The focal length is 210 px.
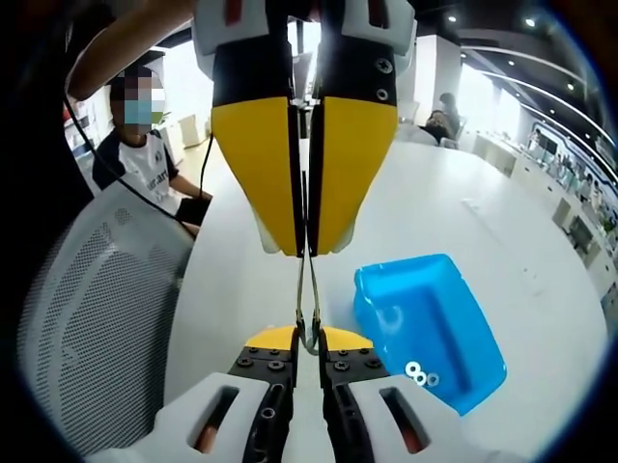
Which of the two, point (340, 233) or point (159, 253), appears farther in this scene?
point (159, 253)

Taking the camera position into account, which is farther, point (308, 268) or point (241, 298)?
point (308, 268)

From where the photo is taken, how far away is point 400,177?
0.465 m

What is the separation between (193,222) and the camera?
74.2 cm

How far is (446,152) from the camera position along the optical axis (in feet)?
2.309

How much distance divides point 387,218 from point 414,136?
1.980 meters

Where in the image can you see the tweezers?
(306, 300)

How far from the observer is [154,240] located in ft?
0.724

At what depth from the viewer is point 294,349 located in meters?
0.081

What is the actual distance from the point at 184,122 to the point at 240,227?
3.922 meters

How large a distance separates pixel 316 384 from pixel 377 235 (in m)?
0.226

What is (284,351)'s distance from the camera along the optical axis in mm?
77

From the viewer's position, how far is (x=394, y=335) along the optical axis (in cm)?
18.4

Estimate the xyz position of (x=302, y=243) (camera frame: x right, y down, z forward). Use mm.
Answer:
(-3, 2, 65)

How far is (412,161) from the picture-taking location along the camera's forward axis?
561 millimetres

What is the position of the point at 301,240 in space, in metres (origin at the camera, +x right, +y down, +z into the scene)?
(-0.003, 0.001, 0.064)

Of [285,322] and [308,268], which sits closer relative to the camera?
[285,322]

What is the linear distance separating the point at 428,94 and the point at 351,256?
13.010ft
